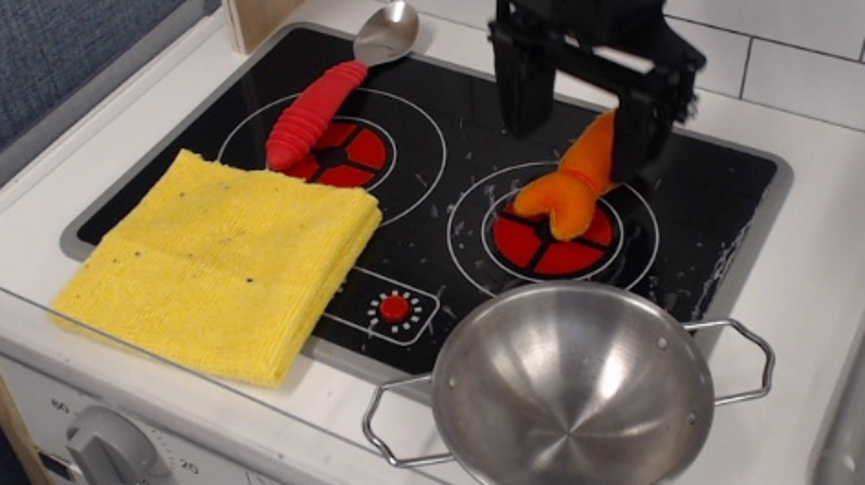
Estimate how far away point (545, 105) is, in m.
0.508
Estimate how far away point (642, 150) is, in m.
0.454
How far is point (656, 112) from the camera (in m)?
0.440
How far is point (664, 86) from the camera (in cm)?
43.7
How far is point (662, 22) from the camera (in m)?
0.446
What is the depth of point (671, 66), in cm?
42.8
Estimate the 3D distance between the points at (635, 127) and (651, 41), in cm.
3.5
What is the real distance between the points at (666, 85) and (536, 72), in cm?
7.2
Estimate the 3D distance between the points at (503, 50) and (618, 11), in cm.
5.9
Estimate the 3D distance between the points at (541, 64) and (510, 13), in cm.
3.1
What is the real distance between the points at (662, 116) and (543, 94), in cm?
7.3
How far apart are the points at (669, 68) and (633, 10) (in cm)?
2.8
